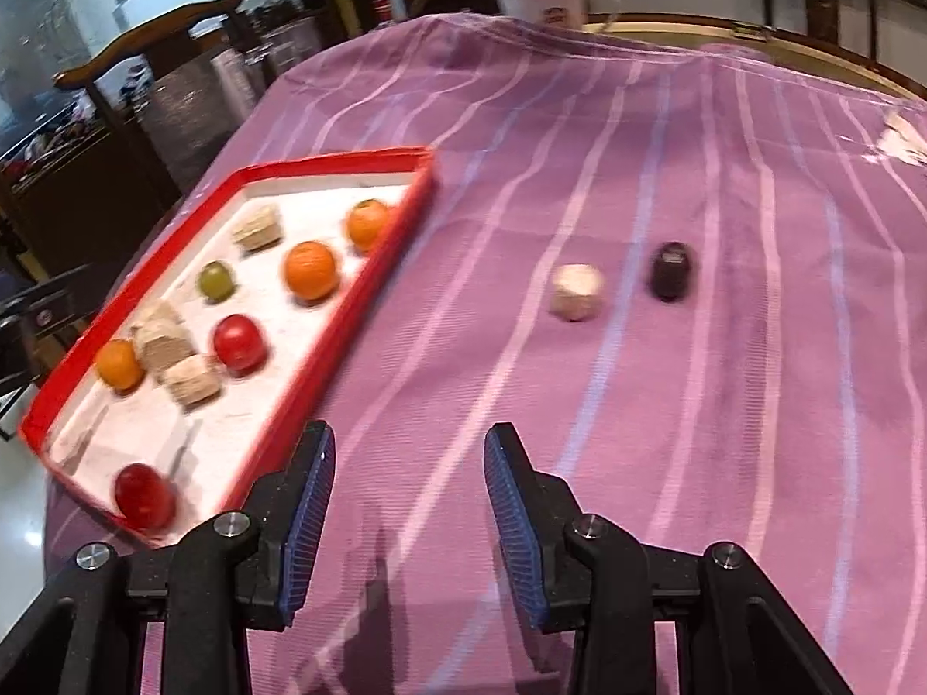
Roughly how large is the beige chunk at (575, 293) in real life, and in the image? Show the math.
Actual size ≈ 2.9 cm
Edge pixels: (572, 322), (579, 263)
Size in pixels = √((579 − 572)² + (322 − 263)²) = 59 px
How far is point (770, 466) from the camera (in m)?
0.136
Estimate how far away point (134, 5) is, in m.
1.055
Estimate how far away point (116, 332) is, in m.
0.313
